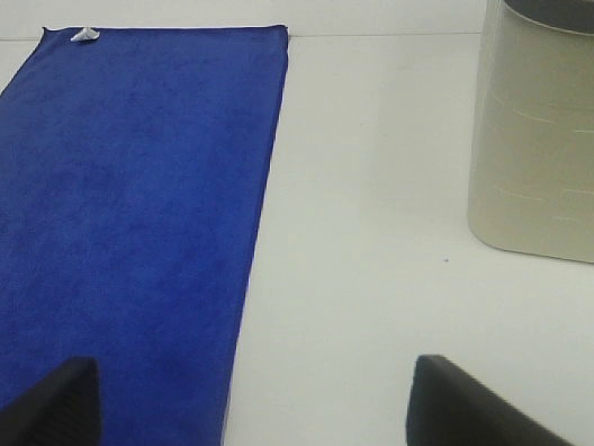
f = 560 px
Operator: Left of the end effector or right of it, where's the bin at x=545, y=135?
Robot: Right.
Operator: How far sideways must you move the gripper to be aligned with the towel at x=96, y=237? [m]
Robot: Left 0.131 m.
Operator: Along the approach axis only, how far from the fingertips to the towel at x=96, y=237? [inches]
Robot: 14.8 in.
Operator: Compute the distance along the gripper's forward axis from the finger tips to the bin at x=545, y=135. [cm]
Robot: 25.7 cm.
